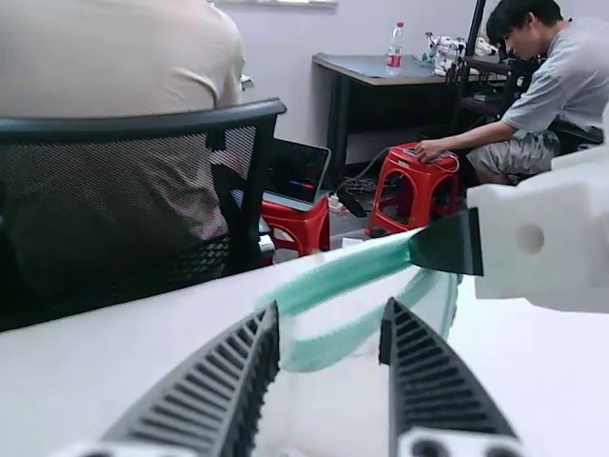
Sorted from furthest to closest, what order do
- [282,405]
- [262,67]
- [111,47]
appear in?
1. [262,67]
2. [111,47]
3. [282,405]

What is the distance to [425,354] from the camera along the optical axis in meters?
0.101

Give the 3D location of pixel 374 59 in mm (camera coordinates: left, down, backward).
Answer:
(-411, -1013, -2569)

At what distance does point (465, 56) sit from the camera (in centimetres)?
245.7

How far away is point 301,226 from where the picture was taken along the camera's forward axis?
1557mm

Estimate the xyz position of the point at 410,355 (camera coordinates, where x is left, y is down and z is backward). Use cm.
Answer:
(-2.5, 3.0, -10.2)

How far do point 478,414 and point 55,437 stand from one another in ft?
1.268

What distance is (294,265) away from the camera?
58.9 cm

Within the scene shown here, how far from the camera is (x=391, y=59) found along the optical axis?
244.6 centimetres

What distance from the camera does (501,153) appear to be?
2.058m

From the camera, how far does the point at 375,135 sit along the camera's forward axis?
2756mm

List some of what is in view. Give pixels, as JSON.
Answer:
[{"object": "black mesh chair", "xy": [144, 190]}]

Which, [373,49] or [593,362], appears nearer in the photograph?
[593,362]

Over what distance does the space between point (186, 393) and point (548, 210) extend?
11.7 centimetres

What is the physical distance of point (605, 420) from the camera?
391 millimetres

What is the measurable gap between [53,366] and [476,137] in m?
2.024

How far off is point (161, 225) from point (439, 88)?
246.8 centimetres

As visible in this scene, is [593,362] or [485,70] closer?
[593,362]
